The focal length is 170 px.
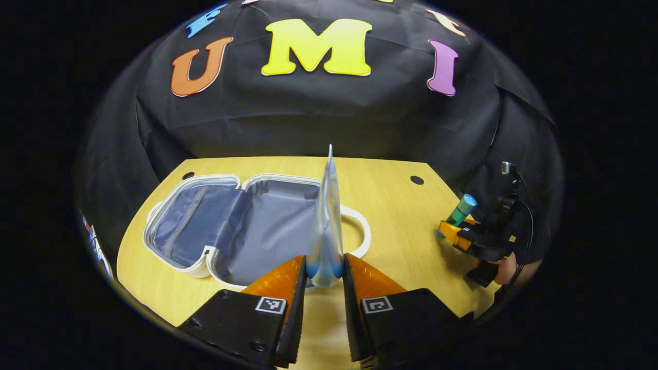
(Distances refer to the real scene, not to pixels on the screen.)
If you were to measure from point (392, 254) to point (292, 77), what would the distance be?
1.977ft

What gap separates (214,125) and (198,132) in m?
0.090

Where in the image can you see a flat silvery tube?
(329, 225)

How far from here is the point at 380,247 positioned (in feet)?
1.013

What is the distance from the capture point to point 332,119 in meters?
0.494

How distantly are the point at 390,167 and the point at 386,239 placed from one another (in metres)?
0.340

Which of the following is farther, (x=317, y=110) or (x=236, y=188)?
(x=317, y=110)

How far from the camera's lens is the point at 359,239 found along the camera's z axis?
0.323m

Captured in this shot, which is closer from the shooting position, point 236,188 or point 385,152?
point 236,188

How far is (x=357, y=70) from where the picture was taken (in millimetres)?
375

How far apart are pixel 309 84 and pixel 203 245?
1.784ft

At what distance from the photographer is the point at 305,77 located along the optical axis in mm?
391

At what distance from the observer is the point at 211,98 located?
1.272ft

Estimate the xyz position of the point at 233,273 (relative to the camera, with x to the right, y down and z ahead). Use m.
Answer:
(-0.167, 0.174, 0.212)

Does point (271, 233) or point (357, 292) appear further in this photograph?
point (271, 233)

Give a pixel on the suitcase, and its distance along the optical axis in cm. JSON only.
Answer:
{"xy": [205, 225], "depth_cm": 25.0}

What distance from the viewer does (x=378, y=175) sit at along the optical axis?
20.81 inches

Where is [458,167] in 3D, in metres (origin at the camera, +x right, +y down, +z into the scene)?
(0.673, -0.114, 0.638)

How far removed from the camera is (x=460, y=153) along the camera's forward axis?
0.584 meters
